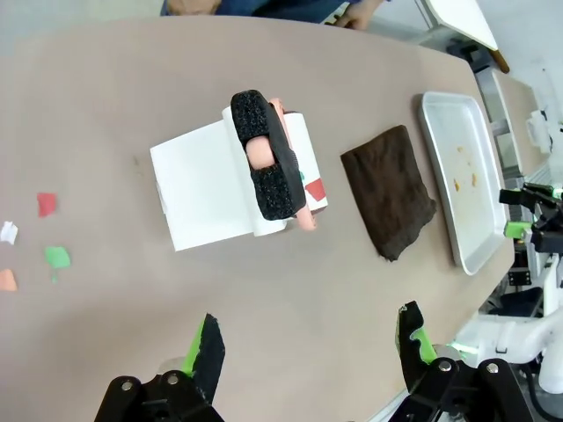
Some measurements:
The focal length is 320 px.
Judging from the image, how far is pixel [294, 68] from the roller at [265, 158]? From pixel [294, 68] to the roller at [265, 158] it is 26.6 centimeters.
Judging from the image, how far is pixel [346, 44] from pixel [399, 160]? From pixel [346, 44] to pixel [399, 160] it is 20.7 centimeters.
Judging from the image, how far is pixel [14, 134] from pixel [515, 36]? From pixel [14, 134] to pixel [515, 36] it is 396.2 centimeters.
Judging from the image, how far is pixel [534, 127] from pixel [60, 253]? From pixel [534, 127] to pixel [60, 253] it is 275.0 centimeters.
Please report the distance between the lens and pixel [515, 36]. The camera depth at pixel [515, 36] is 236.4 centimeters.
